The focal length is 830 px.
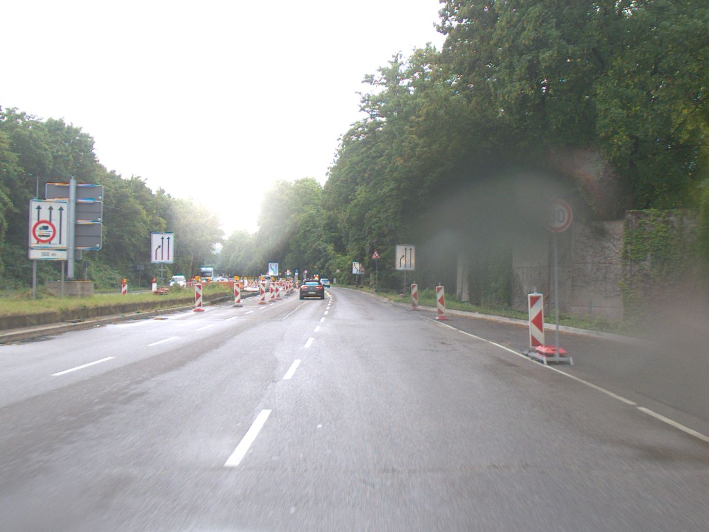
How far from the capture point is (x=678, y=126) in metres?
32.7

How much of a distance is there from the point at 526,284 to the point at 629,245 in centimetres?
1070

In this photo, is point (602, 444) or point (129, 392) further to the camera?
point (129, 392)

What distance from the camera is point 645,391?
11379 mm

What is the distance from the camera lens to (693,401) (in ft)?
34.3

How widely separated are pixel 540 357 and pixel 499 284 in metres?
30.5

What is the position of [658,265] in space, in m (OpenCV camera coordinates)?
(9.59, -0.01, 25.52)

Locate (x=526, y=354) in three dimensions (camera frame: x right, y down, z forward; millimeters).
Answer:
(3619, 1787, 17206)

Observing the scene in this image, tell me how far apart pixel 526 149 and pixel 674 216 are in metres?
15.6

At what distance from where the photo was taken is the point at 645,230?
25732 millimetres

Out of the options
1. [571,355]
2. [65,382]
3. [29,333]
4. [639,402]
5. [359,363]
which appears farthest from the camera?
[29,333]

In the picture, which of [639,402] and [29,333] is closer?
[639,402]

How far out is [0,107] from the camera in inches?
2920

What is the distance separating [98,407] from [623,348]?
1273 cm

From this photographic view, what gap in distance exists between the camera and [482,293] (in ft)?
166

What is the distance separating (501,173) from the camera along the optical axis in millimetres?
35810

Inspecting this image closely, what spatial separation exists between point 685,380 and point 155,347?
11566 millimetres

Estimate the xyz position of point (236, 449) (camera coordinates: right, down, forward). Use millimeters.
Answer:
(-1055, 1577, 7492)

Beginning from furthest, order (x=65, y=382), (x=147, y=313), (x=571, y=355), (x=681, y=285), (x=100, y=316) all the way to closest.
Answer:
(x=147, y=313) → (x=100, y=316) → (x=681, y=285) → (x=571, y=355) → (x=65, y=382)

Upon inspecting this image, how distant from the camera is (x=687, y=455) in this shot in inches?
287

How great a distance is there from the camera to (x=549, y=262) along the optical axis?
35444 mm

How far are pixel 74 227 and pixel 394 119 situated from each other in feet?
105

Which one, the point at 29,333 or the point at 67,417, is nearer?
the point at 67,417
